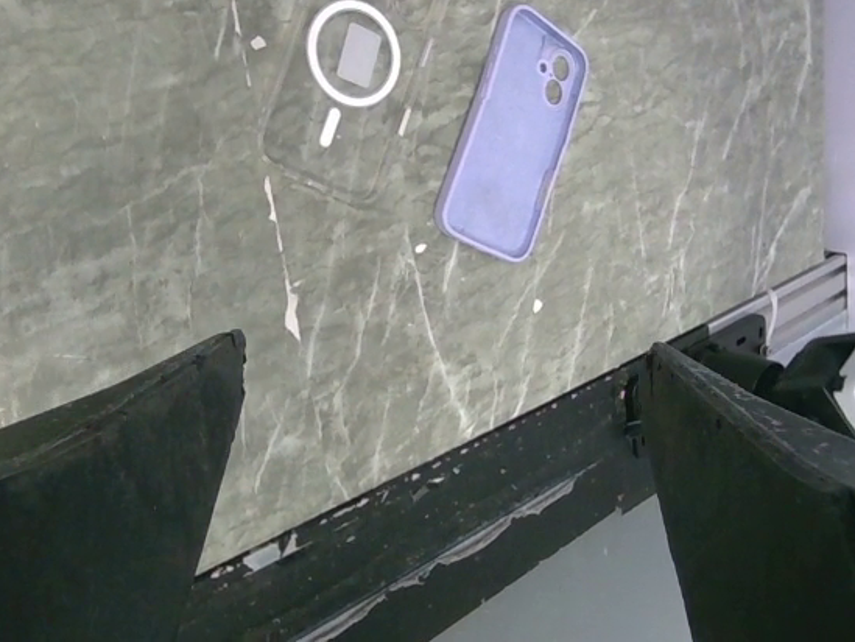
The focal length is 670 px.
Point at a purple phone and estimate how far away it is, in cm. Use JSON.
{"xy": [500, 178], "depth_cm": 42.7}
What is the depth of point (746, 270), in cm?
63.1
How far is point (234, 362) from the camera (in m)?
0.142
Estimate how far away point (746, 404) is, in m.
0.104
